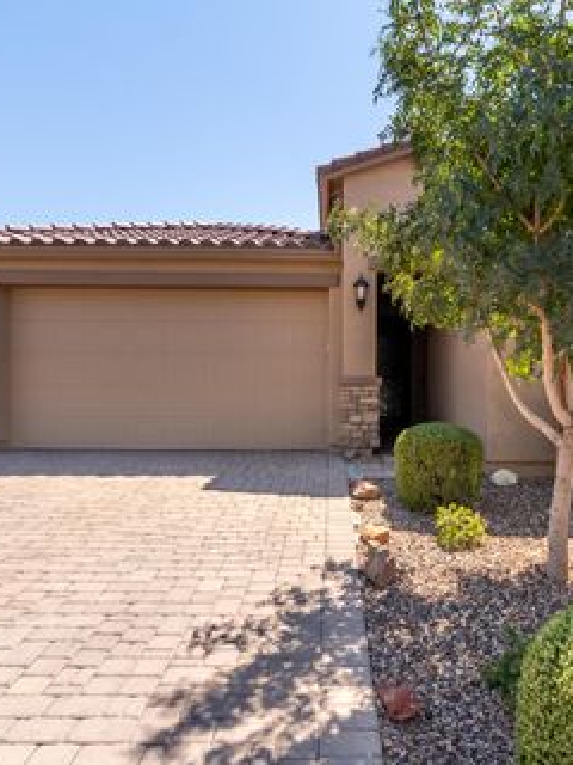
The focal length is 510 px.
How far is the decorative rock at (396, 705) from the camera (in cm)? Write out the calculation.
Endpoints: (379, 703), (421, 703)
Real span ~ 20.3 cm
Span in the image = 421 - 379 = 42 px
Depth = focal length * real span / span in the image = 510 * 20.3 / 42 = 246.5 cm
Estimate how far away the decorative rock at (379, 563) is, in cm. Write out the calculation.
Endpoints: (379, 545), (379, 588)
Real span ~ 33.1 cm
Span in the image = 588 - 545 = 43 px
Depth = focal length * real span / span in the image = 510 * 33.1 / 43 = 392.6 cm
